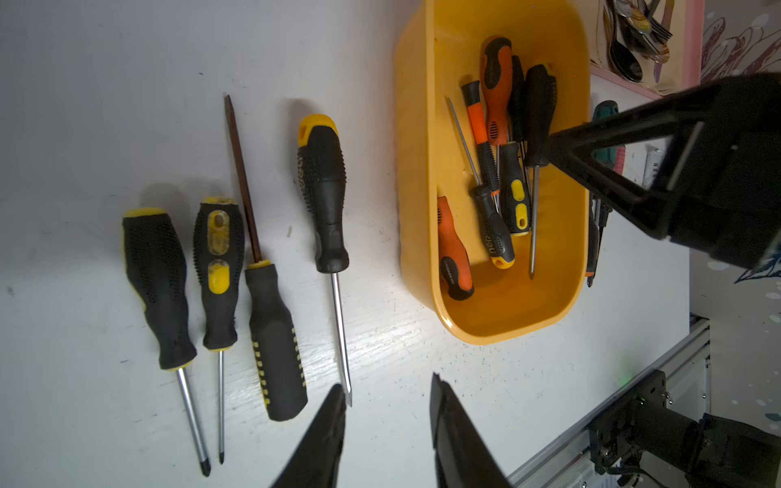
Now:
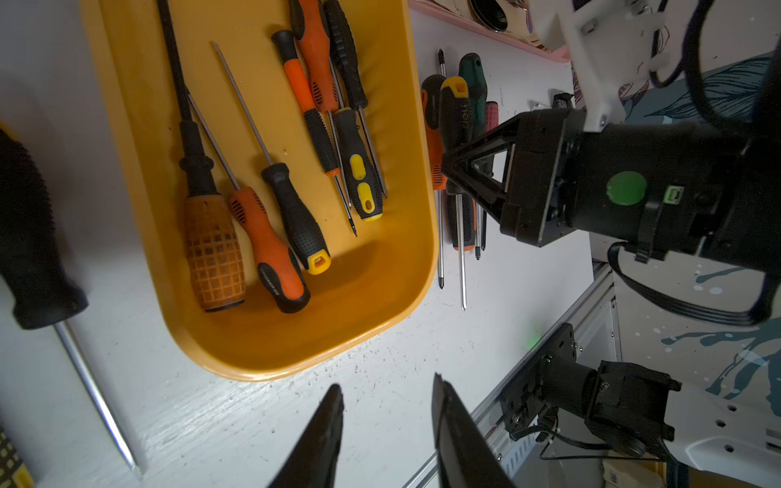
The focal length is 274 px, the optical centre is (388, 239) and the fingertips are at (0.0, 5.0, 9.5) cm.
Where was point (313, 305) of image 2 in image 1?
[473, 297]
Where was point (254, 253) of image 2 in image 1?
[440, 248]
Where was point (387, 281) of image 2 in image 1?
[530, 289]
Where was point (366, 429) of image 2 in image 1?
[482, 417]
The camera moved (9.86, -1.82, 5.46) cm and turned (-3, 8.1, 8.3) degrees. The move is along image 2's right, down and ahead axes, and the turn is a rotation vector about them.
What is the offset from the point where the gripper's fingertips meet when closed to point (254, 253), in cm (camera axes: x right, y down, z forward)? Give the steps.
In image 1: (440, 248)
Lens distortion: small
With the camera's turn undone = (440, 248) rotated by (3, -8.1, -8.3) degrees = (401, 229)
Parallax in x = 401 - 254 = 147 px
Pixels from centre = 401 - 388 = 13 px
Depth = (focal length * move right - pixels from centre * move ahead) / parallax = (274 * 9.86 - 13 * 5.46) / 147 = (2701.64 - 70.98) / 147 = 2630.66 / 147 = 17.9 cm
Right of the camera = (x - centre x) * depth / focal length = (254 - 388) * 17.9 / 274 = -8.8 cm
Down from the camera = (y - centre y) * depth / focal length = (253 - 239) * 17.9 / 274 = 0.9 cm
From the fingertips = (right, down, depth) - fingertips = (-8.8, 0.9, 17.9) - (0.0, 5.0, 9.5) = (-8.8, -4.1, 8.4) cm
Is that point where the fingertips would close? no
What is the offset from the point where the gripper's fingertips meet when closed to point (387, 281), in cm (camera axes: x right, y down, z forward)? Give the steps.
In image 1: (530, 289)
Lens distortion: small
With the camera's turn undone = (530, 289) rotated by (3, -8.1, -8.3) degrees = (488, 255)
Parallax in x = 488 - 387 = 101 px
Pixels from centre = 488 - 388 = 100 px
Depth = (focal length * move right - pixels from centre * move ahead) / parallax = (274 * 9.86 - 100 * 5.46) / 101 = (2701.64 - 546) / 101 = 2155.64 / 101 = 21.3 cm
Right of the camera: about -0.1 cm
Down from the camera: about 3.1 cm
From the fingertips = (right, down, depth) - fingertips = (-0.1, 3.1, 21.3) - (0.0, 5.0, 9.5) = (-0.1, -1.9, 11.8) cm
Is that point where the fingertips would close? no
